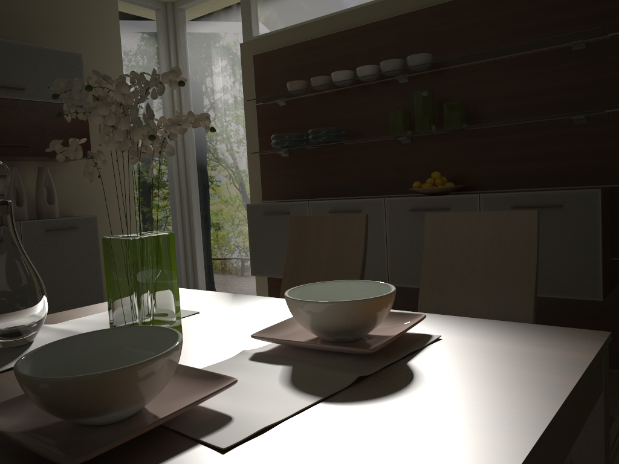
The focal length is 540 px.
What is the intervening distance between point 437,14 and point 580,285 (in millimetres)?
1894

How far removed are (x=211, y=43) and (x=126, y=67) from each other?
808 mm

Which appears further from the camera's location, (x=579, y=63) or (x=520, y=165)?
(x=520, y=165)

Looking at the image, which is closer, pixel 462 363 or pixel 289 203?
pixel 462 363

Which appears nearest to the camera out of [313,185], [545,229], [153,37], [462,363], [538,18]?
[462,363]

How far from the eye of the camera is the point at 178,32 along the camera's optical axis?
519 centimetres

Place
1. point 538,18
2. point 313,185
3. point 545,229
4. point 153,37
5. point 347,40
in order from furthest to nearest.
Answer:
point 153,37 > point 313,185 > point 347,40 > point 538,18 > point 545,229

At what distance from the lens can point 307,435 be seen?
2.33 ft

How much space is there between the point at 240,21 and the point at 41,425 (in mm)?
4476

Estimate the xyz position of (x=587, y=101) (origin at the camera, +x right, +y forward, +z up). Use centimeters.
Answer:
(154, 298, 73)

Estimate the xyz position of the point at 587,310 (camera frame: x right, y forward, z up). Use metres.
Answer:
(1.60, 3.08, -0.45)

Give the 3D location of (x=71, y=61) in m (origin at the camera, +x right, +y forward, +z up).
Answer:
(-1.76, 3.98, 1.27)

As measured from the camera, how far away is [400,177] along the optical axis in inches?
147

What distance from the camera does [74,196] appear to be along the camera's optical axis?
14.3ft

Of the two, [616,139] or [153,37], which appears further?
[153,37]

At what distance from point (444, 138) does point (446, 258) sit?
196 centimetres

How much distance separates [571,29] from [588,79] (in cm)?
30

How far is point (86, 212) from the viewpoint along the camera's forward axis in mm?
4435

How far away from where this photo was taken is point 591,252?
107 inches

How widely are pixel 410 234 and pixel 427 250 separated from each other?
5.23 feet

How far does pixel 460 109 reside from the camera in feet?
10.6

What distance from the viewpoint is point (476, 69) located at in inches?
131

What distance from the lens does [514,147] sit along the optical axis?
10.6 ft
